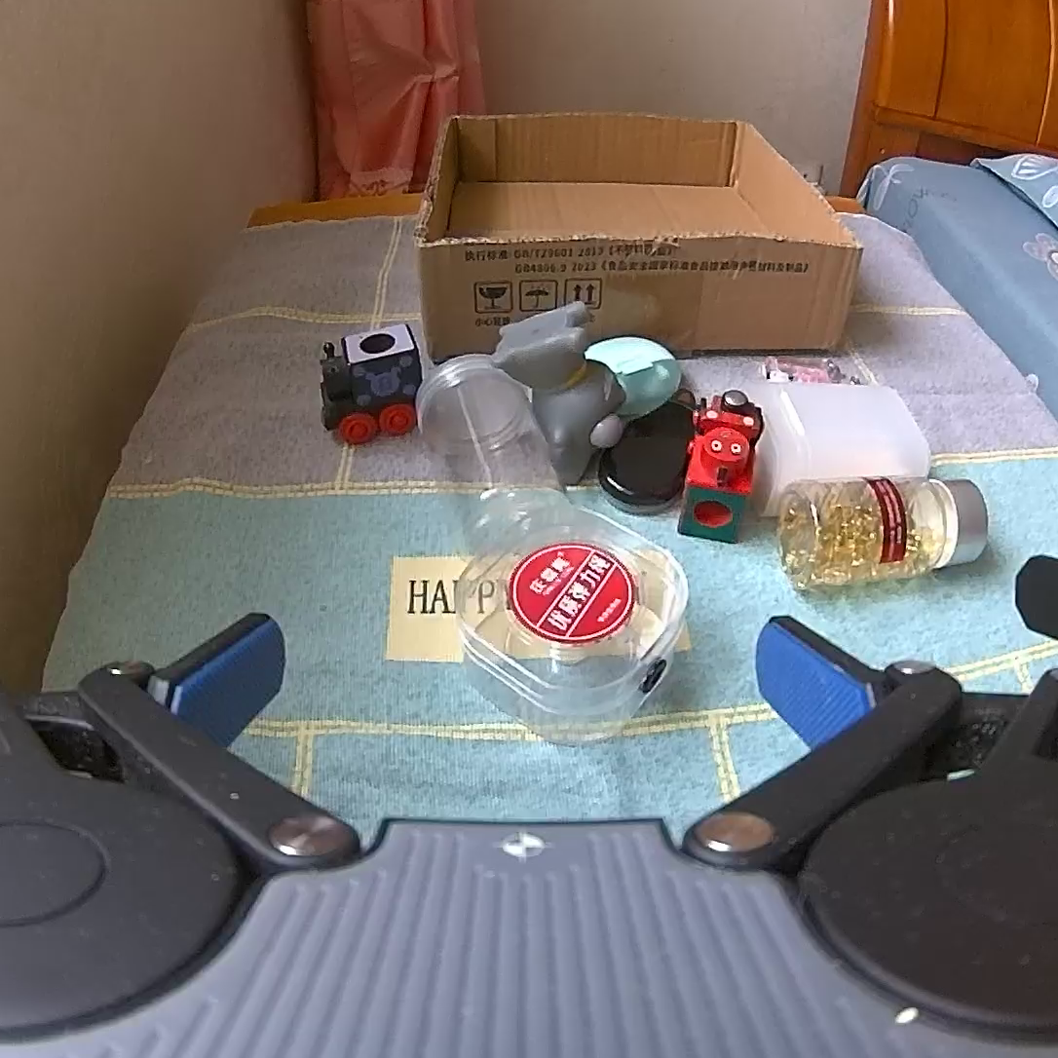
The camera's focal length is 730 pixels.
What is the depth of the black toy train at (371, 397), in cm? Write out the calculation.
True span ≈ 5.3 cm
Edges: (369, 332), (373, 437)
Apparent span = √((373 − 369)² + (437 − 332)²) = 105 px
Depth = focal length × true span ÷ apparent span = 730 × 5.3 ÷ 105 = 36.8 cm
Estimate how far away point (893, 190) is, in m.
1.002
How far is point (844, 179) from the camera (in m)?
1.191
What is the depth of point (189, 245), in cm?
58.7
